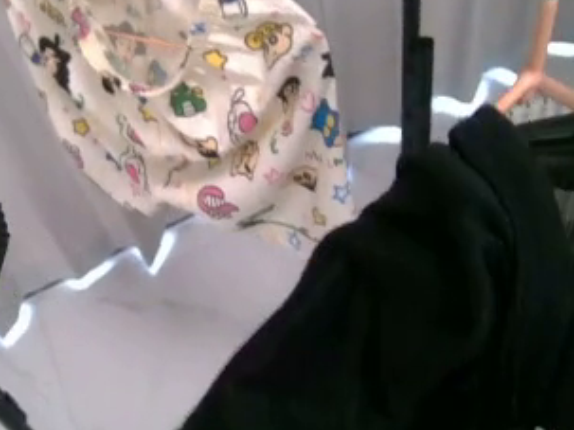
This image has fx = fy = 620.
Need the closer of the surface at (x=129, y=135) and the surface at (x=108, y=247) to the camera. the surface at (x=129, y=135)
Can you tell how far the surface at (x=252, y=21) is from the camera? 56.3 cm
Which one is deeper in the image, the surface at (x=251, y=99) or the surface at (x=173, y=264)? the surface at (x=173, y=264)
